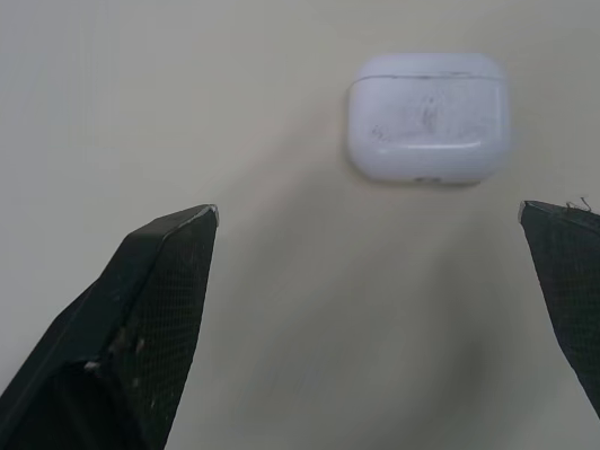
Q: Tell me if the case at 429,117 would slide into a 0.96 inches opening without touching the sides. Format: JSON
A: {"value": false}
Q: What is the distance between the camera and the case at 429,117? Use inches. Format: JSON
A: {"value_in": 4.9}
